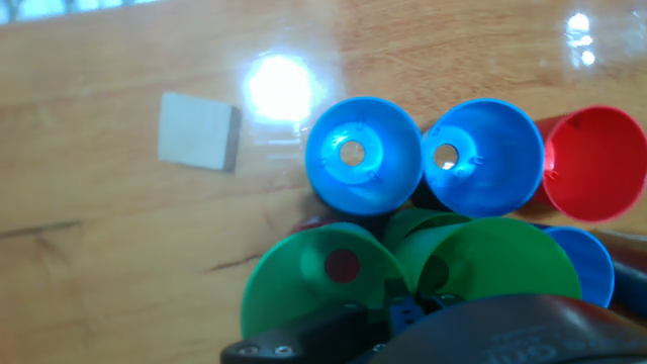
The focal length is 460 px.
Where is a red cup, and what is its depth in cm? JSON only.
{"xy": [591, 186], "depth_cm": 34.6}
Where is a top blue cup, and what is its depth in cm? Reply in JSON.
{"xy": [365, 188], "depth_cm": 38.0}
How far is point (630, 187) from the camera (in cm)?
31.0
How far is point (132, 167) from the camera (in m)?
0.374
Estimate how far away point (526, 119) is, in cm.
28.9
